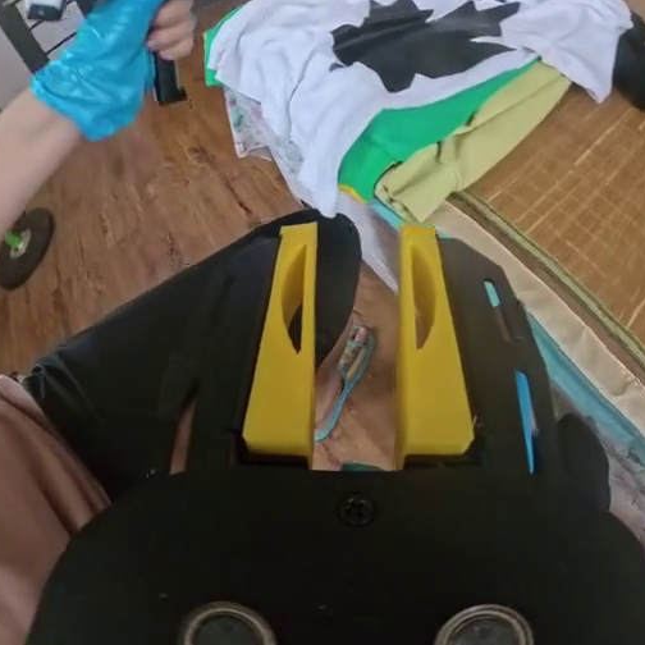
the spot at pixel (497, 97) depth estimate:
39.0 centimeters.
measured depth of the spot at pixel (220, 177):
138.4 centimeters.
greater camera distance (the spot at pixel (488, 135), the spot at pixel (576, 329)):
The spot at pixel (488, 135).
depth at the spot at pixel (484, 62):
37.0 centimeters.
